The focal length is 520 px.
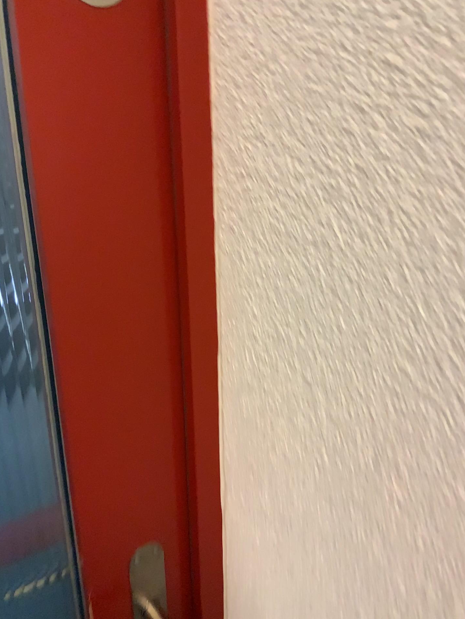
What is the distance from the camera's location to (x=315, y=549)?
0.41m

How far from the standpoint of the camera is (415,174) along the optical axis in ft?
0.92

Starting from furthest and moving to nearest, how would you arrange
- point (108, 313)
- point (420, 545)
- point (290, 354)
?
point (108, 313) → point (290, 354) → point (420, 545)

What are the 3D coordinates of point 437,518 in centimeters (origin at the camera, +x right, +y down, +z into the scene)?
(12, 12, 31)

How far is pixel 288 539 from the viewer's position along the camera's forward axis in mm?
447

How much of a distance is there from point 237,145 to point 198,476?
1.07 feet

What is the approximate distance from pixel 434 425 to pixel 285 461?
0.54 ft

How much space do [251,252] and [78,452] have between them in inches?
9.2

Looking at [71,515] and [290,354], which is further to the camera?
[71,515]

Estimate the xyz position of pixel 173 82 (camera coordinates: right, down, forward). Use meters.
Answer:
(-0.05, -0.18, 0.41)

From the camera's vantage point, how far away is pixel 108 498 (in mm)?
497

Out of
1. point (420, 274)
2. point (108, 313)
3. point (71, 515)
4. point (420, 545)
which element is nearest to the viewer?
point (420, 274)

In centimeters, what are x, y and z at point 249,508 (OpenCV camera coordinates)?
(2, 19, 49)

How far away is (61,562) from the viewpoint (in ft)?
1.88

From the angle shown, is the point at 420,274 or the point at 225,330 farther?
the point at 225,330

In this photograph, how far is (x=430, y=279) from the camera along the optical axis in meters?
0.28

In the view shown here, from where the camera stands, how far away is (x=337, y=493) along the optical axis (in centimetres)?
39

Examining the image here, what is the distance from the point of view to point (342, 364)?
0.35m

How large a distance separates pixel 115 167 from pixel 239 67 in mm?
124

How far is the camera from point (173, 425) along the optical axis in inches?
20.5

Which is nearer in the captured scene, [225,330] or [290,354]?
[290,354]

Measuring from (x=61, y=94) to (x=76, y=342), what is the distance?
7.6 inches

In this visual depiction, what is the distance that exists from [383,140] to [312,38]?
86 millimetres
